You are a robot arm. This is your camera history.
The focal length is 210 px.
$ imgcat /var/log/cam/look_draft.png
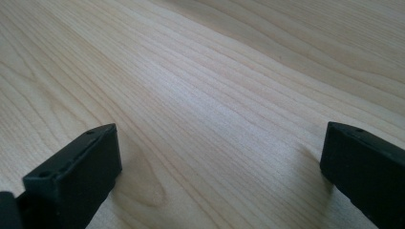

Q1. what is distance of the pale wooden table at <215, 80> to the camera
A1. Depth: 12.2 centimetres.

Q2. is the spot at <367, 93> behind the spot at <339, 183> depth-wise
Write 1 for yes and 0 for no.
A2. 1

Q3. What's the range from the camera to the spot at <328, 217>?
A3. About 9.0 centimetres.

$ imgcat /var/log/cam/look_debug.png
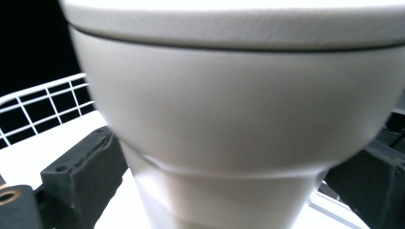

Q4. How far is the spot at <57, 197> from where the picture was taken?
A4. The depth is 5.9 centimetres.

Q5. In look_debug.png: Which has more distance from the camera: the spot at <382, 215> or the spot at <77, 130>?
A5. The spot at <77, 130> sits farther back.

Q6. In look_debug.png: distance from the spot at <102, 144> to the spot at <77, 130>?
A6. About 19.8 centimetres.

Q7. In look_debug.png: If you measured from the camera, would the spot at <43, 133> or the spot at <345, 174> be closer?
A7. The spot at <345, 174>, I think.

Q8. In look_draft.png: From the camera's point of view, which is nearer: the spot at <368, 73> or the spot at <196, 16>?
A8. Going with the spot at <368, 73>.

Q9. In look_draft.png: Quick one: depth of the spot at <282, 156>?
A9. It's about 10.2 centimetres away.

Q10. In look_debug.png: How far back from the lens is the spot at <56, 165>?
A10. The depth is 6.1 centimetres.

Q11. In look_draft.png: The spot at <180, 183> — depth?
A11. Looks like 9.7 centimetres.

